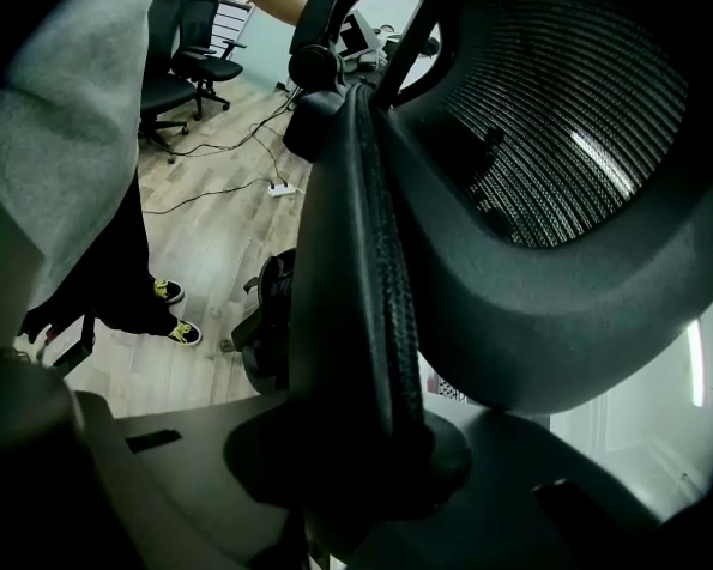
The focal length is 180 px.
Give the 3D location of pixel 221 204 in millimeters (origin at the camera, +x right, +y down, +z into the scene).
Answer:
(-858, -524, 935)

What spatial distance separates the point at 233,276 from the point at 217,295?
0.140 metres

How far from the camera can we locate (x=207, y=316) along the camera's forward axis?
2.453 ft

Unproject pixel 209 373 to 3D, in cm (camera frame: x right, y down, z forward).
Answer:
(-70.5, 42.2, 66.4)

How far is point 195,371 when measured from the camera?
2.046 feet

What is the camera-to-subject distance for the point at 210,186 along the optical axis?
0.903 m

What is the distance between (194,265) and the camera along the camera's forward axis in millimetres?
761

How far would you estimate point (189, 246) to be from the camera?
0.760m

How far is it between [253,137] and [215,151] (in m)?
0.452

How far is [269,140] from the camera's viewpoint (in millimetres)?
1346

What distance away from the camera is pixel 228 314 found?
82.3 centimetres

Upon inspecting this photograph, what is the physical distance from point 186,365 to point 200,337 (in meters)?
0.157

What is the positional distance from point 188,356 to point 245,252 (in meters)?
0.652

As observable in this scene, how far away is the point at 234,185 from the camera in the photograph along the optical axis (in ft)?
3.363

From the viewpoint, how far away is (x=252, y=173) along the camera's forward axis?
1147 mm

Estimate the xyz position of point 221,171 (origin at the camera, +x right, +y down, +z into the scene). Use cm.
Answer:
(-94.5, -80.9, 97.2)
